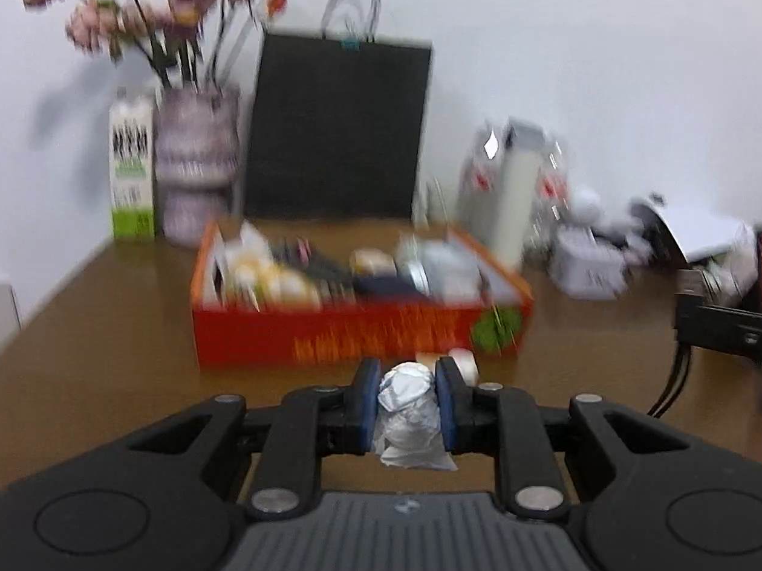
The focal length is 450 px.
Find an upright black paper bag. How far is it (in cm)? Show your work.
Location: (337, 124)
Opposite edges: (249, 122), (421, 137)
Size in pixels = √((421 - 249)² + (137 - 122)²) = 173 px
Physical size ≈ 24.4 cm
Distance = focal length · physical size / size in pixels = 450 · 24.4 / 173 = 63.5 cm
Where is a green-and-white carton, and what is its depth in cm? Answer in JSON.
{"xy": [131, 167], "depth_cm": 57.1}
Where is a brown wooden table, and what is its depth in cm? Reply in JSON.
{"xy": [110, 324], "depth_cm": 39.1}
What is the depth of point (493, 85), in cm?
72.5
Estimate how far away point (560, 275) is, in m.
0.662
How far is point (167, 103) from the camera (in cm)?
54.1
